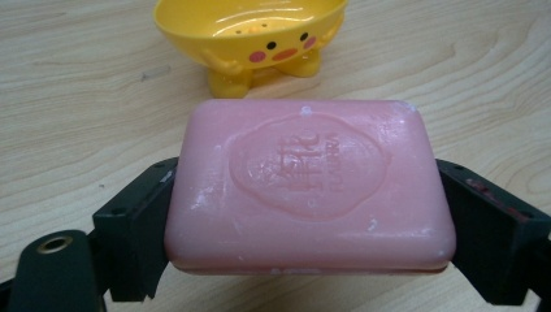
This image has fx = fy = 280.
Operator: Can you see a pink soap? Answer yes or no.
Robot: Yes.
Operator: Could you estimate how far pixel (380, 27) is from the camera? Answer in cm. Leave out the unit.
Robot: 25.3
